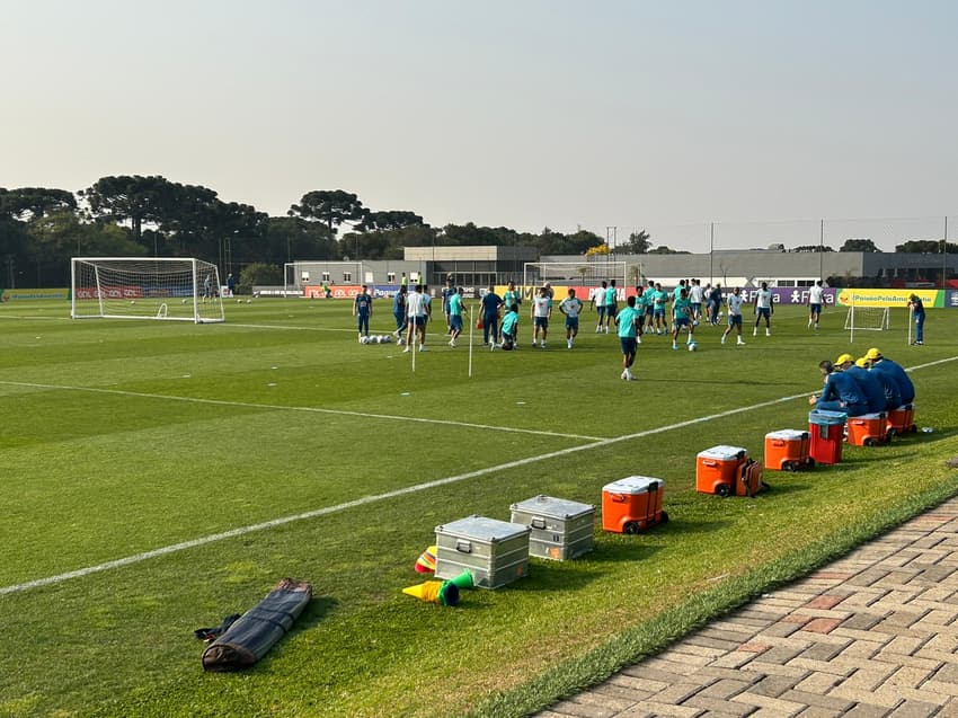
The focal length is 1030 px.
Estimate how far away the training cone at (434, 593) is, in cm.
706.6
